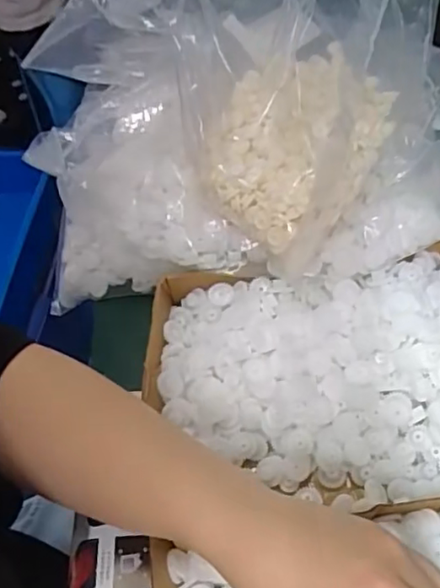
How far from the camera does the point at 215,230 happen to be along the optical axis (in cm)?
46.7

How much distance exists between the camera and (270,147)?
0.437m

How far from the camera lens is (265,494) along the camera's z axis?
302 mm

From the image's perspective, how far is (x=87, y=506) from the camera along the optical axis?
335 mm

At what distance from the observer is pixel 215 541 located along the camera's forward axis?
0.950 feet

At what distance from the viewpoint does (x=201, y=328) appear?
1.474 feet

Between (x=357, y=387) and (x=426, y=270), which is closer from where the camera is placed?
(x=357, y=387)

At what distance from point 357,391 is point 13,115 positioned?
4.781ft

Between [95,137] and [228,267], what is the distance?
0.198 meters

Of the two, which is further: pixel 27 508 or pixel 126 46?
pixel 27 508

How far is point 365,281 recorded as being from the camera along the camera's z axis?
17.19 inches

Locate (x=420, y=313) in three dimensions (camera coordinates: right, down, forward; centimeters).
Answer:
(14.8, 1.6, 40.9)

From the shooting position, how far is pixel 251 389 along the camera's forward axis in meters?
0.410

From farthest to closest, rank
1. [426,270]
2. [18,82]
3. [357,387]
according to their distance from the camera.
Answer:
[18,82] → [426,270] → [357,387]

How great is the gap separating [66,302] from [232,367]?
0.649 ft

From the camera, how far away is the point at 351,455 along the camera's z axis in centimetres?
39.5

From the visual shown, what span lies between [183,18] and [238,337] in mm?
217

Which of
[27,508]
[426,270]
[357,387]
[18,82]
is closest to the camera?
[357,387]

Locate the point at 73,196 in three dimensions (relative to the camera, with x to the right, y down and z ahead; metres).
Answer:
(-0.109, -0.071, 0.469)

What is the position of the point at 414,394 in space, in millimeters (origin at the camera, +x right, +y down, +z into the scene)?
(142, 74, 400)

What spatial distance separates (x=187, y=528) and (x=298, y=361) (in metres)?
0.150

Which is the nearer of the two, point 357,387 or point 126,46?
point 357,387

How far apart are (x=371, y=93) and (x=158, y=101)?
0.569 feet
